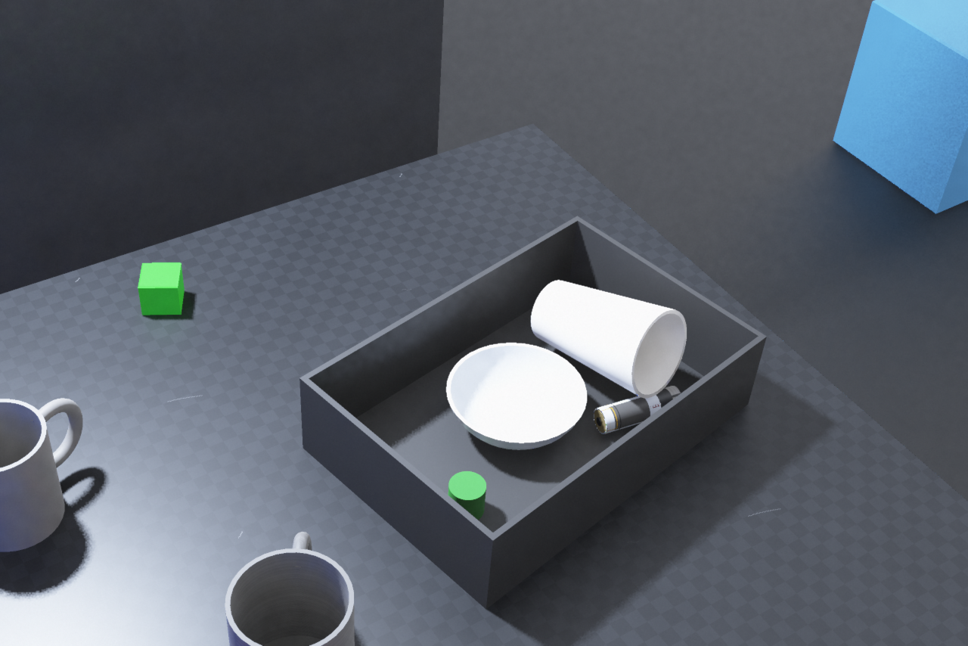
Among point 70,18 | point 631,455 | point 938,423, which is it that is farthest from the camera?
point 938,423

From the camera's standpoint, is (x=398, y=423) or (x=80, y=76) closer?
(x=398, y=423)

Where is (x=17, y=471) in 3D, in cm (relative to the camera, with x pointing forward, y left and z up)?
(87.8, 31.0, -9.9)

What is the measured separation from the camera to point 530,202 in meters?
1.26

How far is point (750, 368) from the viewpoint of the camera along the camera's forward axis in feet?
3.40

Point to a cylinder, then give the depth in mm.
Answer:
[469,492], 950 mm

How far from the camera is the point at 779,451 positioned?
1037 millimetres

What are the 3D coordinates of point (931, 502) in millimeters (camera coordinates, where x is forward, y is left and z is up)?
(1007, -341, -137)

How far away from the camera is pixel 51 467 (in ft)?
2.99

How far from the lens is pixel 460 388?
103.8 cm

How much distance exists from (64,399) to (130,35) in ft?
1.53

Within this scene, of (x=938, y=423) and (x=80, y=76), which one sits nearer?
(x=80, y=76)

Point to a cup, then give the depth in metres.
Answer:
[612,334], 1.013 metres

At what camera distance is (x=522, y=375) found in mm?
1063

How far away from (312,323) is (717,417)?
34.5cm

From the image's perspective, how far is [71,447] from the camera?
963mm

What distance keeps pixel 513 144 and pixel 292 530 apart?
0.53 meters

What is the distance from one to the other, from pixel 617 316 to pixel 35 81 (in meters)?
0.61

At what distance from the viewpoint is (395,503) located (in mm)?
938
